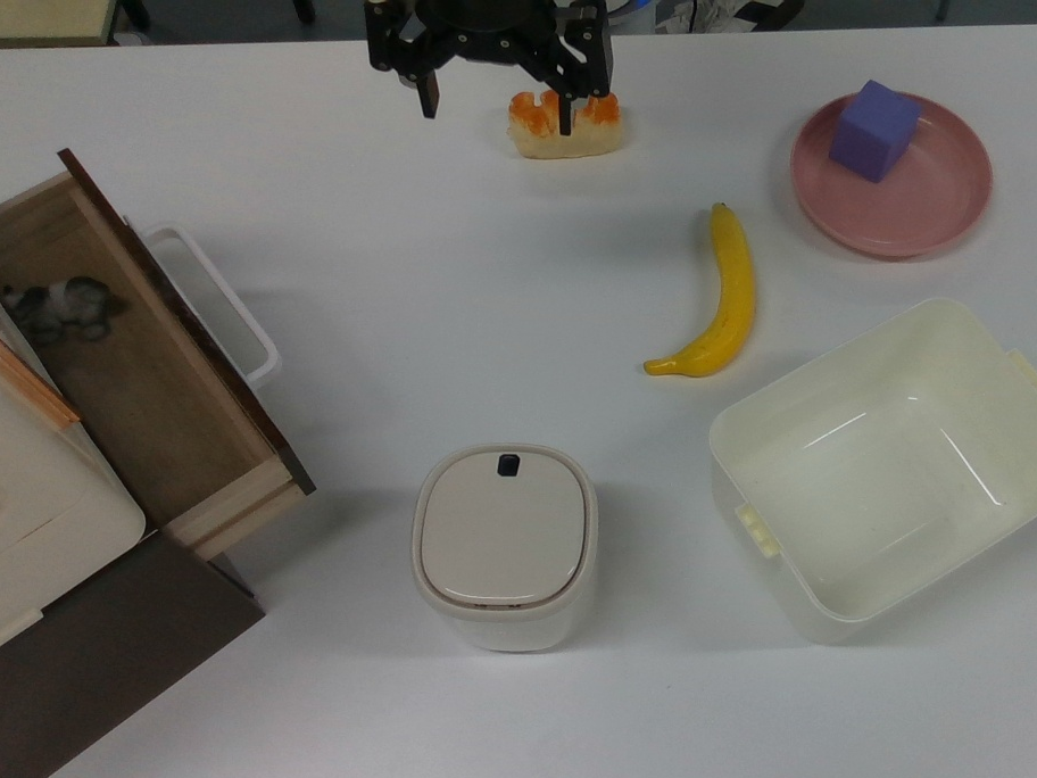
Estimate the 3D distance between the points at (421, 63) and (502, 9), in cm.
10.0
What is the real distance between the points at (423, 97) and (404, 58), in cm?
3.1
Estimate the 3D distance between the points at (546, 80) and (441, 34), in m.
0.068
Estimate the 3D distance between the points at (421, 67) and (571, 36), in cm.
10.2
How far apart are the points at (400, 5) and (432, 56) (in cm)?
3.4
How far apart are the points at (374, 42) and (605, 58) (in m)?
0.143
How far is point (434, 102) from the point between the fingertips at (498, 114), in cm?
4.3
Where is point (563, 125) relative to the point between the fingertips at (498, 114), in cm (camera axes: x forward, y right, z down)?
-1.3, 4.6, 1.2
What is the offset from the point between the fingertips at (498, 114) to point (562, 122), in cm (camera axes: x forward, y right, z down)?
-1.7, 4.5, 1.0
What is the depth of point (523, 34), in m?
0.608
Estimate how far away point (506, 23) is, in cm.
57.1
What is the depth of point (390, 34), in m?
0.620
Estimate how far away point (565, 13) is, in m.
0.605
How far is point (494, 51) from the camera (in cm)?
62.3
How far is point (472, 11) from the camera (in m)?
0.560
